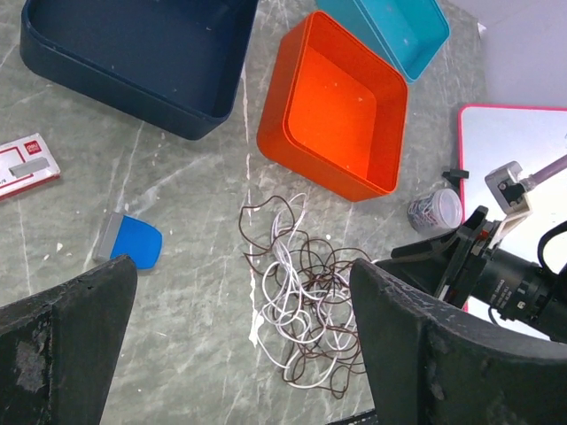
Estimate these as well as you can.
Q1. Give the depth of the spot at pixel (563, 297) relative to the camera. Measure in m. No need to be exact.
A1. ~0.35 metres

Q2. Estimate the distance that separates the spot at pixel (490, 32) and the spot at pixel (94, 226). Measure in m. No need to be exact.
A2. ~0.95 metres

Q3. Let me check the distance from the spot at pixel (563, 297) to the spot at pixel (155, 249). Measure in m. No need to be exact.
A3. ~0.36 metres

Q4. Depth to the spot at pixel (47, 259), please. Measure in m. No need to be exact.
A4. ~0.30 metres

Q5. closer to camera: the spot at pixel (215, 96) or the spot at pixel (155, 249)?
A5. The spot at pixel (155, 249)

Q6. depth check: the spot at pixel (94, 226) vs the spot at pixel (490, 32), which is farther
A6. The spot at pixel (490, 32)

